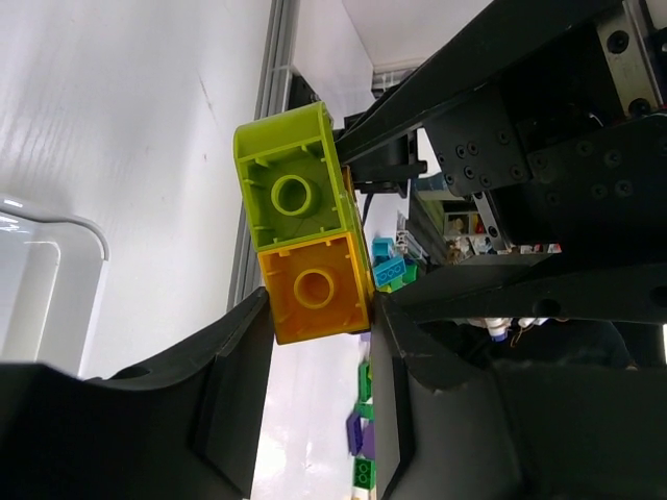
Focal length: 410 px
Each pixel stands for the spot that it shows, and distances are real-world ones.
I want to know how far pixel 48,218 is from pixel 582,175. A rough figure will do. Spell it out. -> Two hundred forty-five millimetres.
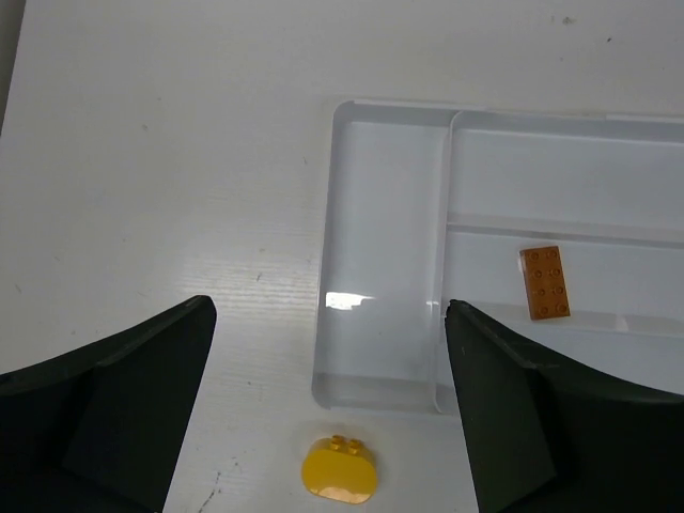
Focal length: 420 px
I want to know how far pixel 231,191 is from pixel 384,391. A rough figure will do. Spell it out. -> Two hundred thirty-seven millimetres.
